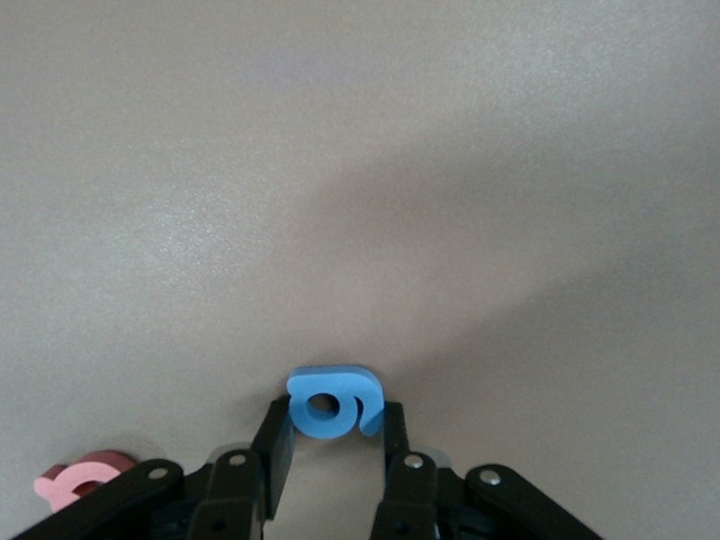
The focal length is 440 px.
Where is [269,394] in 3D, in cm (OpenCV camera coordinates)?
(-3.4, 4.3, 15.8)

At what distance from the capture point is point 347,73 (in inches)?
5.59

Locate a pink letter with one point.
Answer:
(82, 485)

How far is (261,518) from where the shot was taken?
0.369ft

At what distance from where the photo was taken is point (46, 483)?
0.157 m

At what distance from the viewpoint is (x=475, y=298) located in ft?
0.498

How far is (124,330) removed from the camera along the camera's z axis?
6.12 inches

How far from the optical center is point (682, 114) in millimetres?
142

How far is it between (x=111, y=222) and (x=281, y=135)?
0.066 m

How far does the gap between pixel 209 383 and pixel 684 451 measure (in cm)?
17.5

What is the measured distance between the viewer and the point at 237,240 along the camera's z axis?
15.0 cm

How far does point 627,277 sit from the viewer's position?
150 millimetres

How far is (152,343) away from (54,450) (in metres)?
0.058

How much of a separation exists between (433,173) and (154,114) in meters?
0.095

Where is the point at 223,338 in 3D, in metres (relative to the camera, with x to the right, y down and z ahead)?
(-0.050, 0.023, 0.155)
